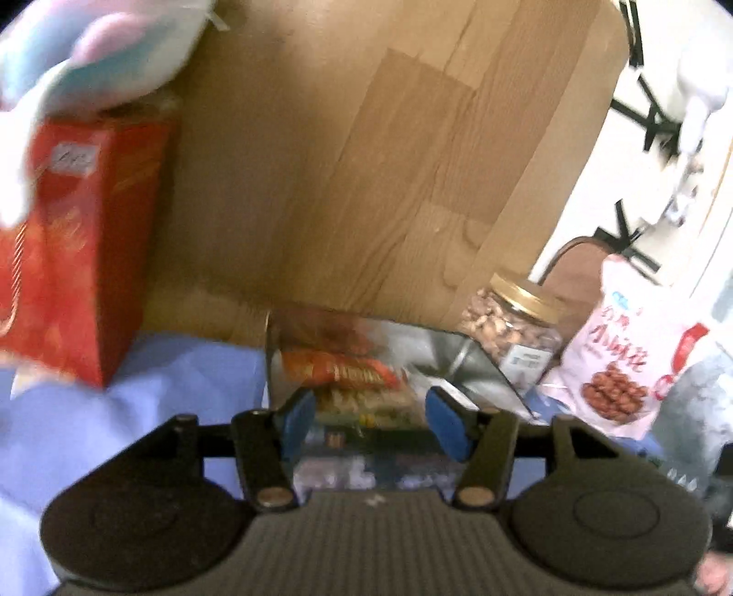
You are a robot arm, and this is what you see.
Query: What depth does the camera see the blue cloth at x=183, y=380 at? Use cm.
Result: 23.8 centimetres.
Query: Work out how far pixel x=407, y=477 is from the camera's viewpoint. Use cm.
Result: 22.1 centimetres.
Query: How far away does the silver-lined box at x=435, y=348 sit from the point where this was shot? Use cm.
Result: 31.3 centimetres.
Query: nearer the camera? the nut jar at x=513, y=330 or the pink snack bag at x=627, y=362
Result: The nut jar.
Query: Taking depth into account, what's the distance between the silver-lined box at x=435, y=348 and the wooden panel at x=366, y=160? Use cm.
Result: 18.1 centimetres.
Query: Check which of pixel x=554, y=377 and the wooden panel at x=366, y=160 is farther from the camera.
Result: Pixel x=554, y=377.
